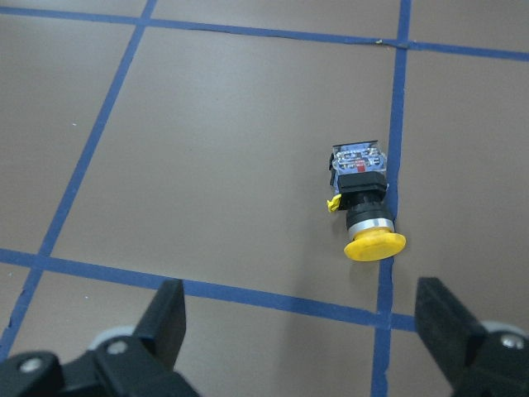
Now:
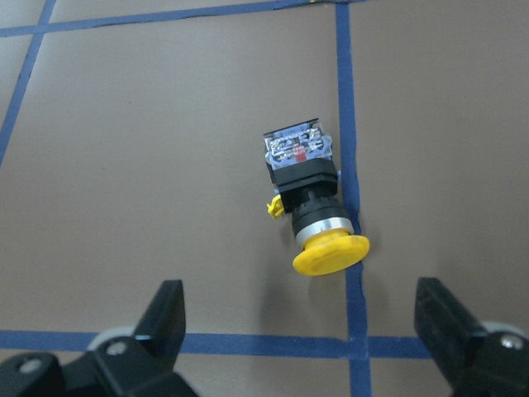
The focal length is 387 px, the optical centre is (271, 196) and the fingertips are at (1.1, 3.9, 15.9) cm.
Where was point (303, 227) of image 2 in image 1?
[357, 222]
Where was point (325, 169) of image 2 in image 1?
[379, 180]
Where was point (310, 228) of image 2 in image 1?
[362, 224]
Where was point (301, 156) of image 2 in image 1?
[361, 168]
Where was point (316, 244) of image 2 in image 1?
[365, 236]
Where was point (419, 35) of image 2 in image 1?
[461, 86]
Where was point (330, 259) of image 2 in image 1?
[376, 248]
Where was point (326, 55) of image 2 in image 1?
[384, 89]
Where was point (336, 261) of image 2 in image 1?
[378, 252]
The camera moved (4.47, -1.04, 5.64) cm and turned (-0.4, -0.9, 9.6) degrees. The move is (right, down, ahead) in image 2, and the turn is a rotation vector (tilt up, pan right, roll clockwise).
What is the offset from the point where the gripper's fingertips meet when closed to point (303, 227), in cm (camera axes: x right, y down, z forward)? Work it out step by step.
Same point in image 1: (357, 222)
Lens distortion: small
Corrected for the turn = (357, 222) rotated by (0.4, 0.9, -9.6) degrees = (366, 204)
Disparity in x = 366 - 303 = 63 px
Pixels from centre = 366 - 271 = 95 px
Depth = (focal length * move right - pixels from centre * move ahead) / disparity = (387 * 4.47 - 95 * 5.64) / 63 = (1729.89 - 535.8) / 63 = 1194.09 / 63 = 19.0 cm
Right of the camera = (x - centre x) * depth / focal length = (303 - 271) * 19.0 / 387 = 1.6 cm
Down from the camera = (y - centre y) * depth / focal length = (227 - 196) * 19.0 / 387 = 1.5 cm
From the fingertips = (right, down, depth) - fingertips = (1.6, 1.5, 19.0) - (1.1, 3.9, 15.9) = (0.5, -2.4, 3.1) cm
Would closing now pinch that exact spot? no
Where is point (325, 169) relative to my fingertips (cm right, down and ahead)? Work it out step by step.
Same point in image 1: (379, 180)
Lens distortion: small
Corrected for the turn = (379, 180) rotated by (0.4, 0.9, -9.6) degrees = (381, 159)
Disparity in x = 381 - 325 = 56 px
Pixels from centre = 381 - 271 = 110 px
Depth = (focal length * move right - pixels from centre * move ahead) / disparity = (387 * 4.47 - 110 * 5.64) / 56 = (1729.89 - 620.4) / 56 = 1109.49 / 56 = 19.8 cm
Right of the camera = (x - centre x) * depth / focal length = (325 - 271) * 19.8 / 387 = 2.8 cm
Down from the camera = (y - centre y) * depth / focal length = (169 - 196) * 19.8 / 387 = -1.4 cm
From the fingertips = (right, down, depth) - fingertips = (2.8, -1.4, 19.8) - (1.1, 3.9, 15.9) = (1.7, -5.3, 3.9) cm
Would closing now pinch that exact spot? no
